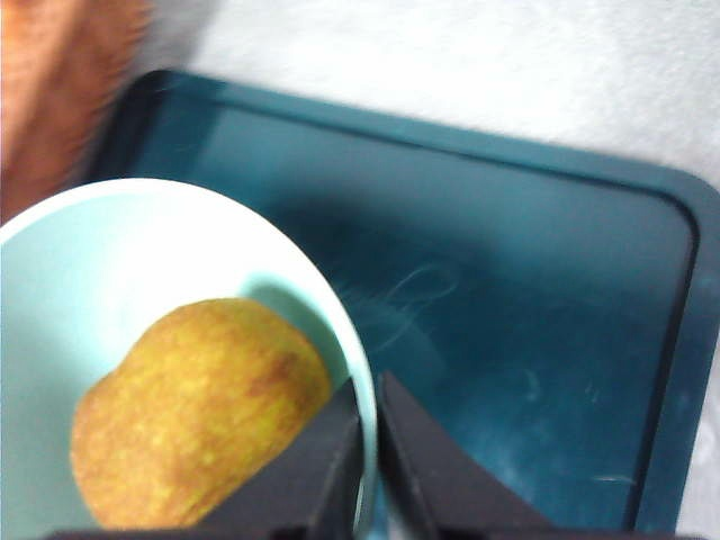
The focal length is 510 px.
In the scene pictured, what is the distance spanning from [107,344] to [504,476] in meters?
0.137

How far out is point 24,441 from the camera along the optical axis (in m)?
0.135

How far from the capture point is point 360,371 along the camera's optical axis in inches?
3.87

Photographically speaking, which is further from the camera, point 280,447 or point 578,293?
point 578,293

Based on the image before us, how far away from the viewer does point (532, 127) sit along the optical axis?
0.209 metres

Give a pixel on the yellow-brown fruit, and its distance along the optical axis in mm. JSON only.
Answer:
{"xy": [197, 411], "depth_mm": 119}

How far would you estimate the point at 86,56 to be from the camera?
8.71 inches

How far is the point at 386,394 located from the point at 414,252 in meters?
0.103

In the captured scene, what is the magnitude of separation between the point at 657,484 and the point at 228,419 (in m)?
0.140

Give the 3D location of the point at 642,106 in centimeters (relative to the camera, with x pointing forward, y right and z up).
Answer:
(20.2, 10.8, 6.4)

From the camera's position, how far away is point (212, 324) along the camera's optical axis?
0.130 metres

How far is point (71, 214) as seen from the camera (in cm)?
11.8

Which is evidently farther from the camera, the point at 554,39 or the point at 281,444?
the point at 554,39

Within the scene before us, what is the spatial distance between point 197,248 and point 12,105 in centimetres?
11.8

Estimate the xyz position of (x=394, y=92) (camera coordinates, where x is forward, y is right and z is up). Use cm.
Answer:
(22.6, 1.1, 7.8)

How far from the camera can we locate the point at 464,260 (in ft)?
0.655

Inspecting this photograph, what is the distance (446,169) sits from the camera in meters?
0.210

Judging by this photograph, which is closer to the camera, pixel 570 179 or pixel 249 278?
pixel 249 278
